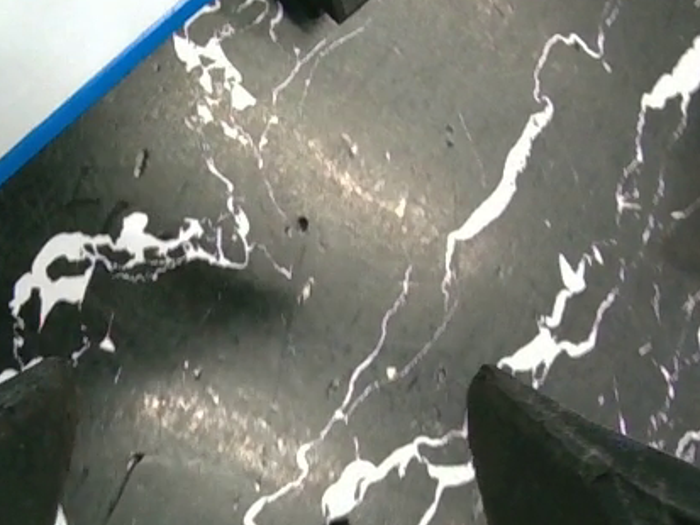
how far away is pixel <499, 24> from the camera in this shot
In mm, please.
214 mm
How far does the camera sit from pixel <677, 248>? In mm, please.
245 mm
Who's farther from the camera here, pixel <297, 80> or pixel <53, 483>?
pixel <297, 80>
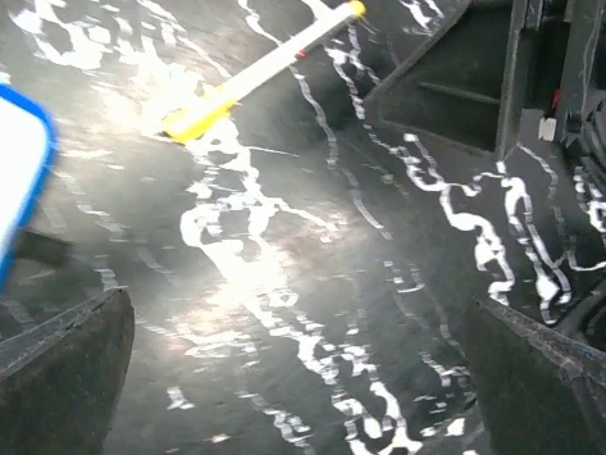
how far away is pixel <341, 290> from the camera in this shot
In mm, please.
345 mm
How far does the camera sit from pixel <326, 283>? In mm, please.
342 mm
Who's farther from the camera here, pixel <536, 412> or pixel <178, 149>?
pixel <178, 149>
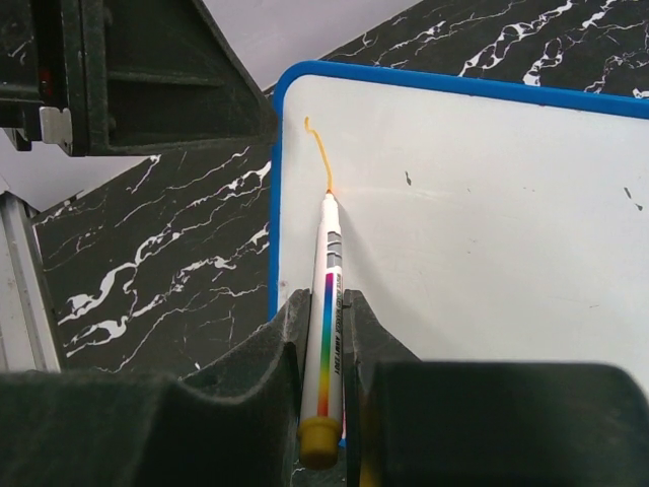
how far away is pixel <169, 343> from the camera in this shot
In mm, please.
348 mm
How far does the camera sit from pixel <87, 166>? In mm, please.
479 mm
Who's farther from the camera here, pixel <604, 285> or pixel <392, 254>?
pixel <392, 254>
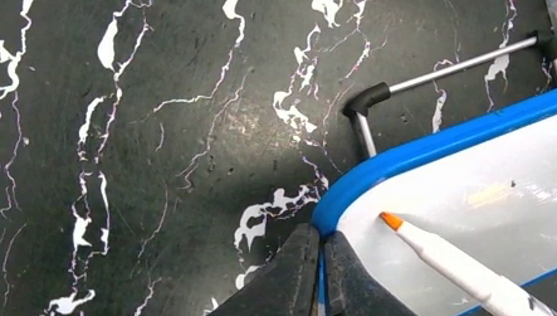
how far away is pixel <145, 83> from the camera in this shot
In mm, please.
307 mm
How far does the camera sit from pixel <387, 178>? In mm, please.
129 mm
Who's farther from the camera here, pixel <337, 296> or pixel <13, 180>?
pixel <13, 180>
